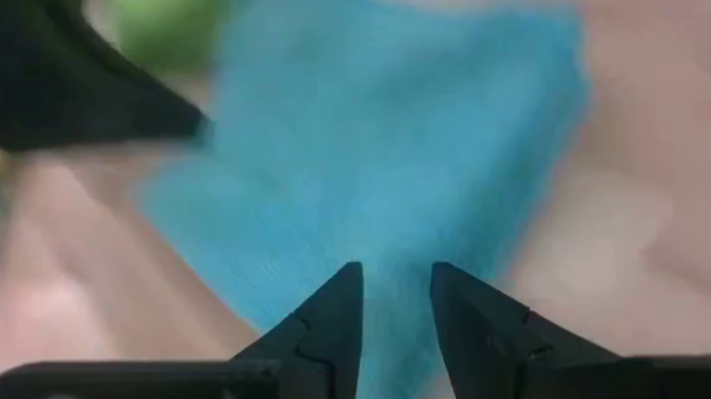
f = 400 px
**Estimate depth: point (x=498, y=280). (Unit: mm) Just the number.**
116

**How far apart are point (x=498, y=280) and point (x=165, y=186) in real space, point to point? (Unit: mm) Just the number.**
163

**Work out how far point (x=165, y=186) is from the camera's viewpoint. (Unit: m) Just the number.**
0.199

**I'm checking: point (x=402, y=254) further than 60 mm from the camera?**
yes

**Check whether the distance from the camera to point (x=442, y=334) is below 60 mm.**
no

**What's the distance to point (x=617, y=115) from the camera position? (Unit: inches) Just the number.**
4.7

